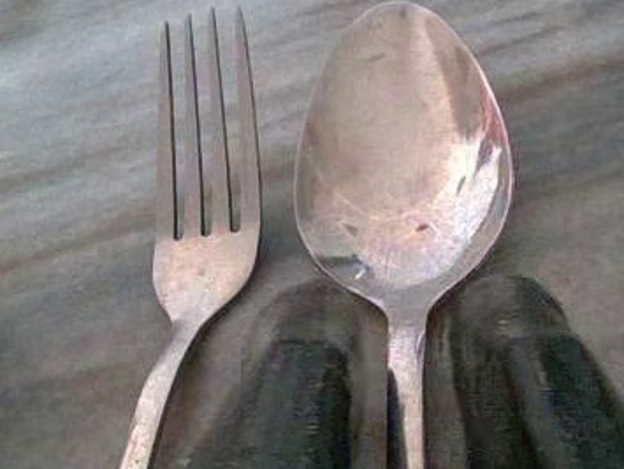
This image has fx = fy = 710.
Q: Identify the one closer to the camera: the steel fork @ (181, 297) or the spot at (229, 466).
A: the spot at (229, 466)
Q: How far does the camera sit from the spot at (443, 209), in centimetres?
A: roughly 12.1 centimetres
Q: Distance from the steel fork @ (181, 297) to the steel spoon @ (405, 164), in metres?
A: roughly 0.045 metres
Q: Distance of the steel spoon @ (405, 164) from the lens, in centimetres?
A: roughly 12.6 centimetres
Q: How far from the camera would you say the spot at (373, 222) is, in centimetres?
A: roughly 12.3 centimetres
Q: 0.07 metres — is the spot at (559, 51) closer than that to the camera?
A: nope
